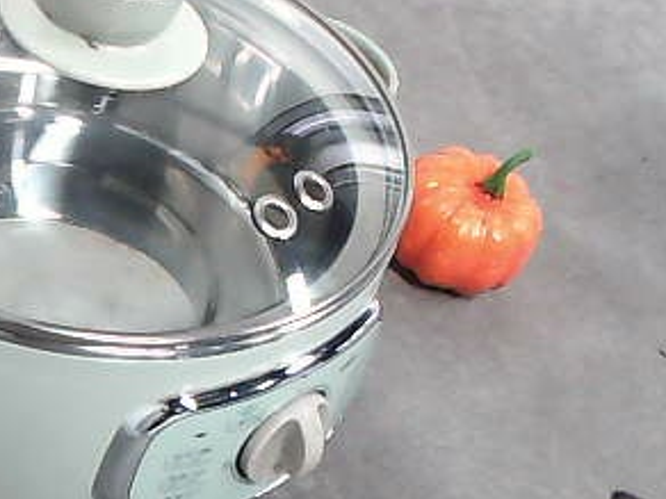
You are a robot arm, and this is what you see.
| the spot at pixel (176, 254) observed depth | 49.0 centimetres |
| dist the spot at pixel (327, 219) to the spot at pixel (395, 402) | 13.5 centimetres |
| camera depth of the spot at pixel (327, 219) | 40.1 centimetres |
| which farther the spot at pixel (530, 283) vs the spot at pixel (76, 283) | the spot at pixel (530, 283) |
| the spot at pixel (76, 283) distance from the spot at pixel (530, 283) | 26.2 centimetres |
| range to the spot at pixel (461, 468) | 48.4 centimetres |
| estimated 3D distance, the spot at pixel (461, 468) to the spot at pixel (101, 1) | 27.4 centimetres |
